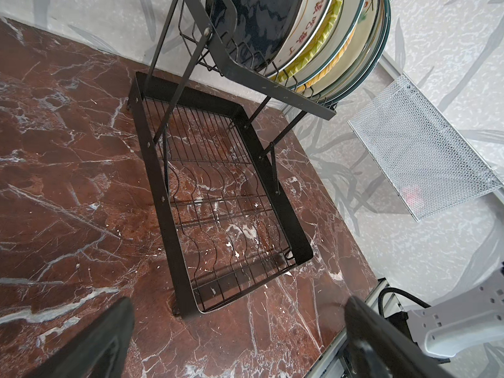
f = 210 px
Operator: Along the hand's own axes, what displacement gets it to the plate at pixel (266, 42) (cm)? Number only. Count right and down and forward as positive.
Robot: +3.6, -12.1, +25.8
